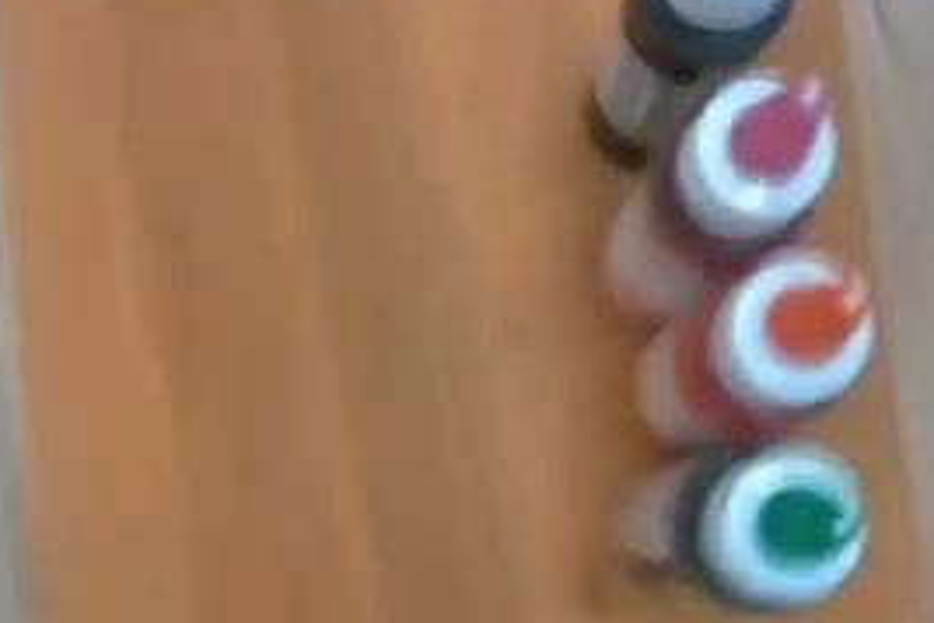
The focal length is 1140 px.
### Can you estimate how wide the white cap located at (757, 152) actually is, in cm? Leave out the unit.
2.9

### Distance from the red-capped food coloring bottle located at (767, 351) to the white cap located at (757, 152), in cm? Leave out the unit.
3.6

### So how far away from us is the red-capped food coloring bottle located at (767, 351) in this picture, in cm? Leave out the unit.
20.7

